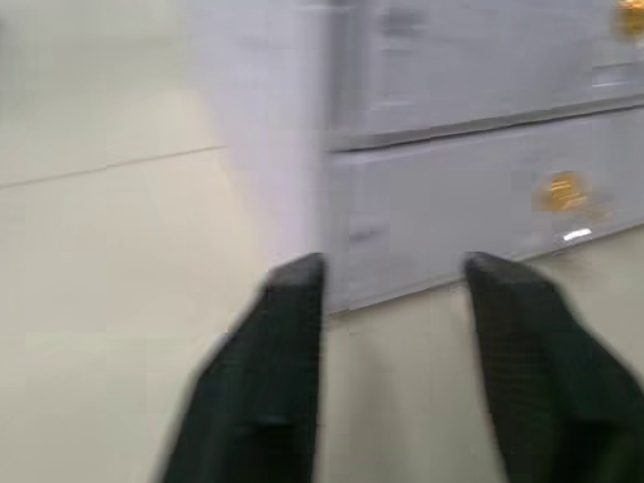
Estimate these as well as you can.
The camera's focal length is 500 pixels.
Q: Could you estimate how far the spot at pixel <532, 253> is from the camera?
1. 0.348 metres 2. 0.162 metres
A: 2
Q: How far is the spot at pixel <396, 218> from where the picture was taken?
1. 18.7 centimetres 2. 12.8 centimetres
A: 2
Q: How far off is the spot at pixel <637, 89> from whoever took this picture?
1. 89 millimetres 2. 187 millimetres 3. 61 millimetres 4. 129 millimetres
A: 4
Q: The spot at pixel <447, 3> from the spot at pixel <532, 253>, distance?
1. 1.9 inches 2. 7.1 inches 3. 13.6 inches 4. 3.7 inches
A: 4
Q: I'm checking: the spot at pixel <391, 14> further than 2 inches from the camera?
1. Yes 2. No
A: 1
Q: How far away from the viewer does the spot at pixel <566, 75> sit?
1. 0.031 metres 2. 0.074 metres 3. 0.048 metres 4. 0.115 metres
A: 4
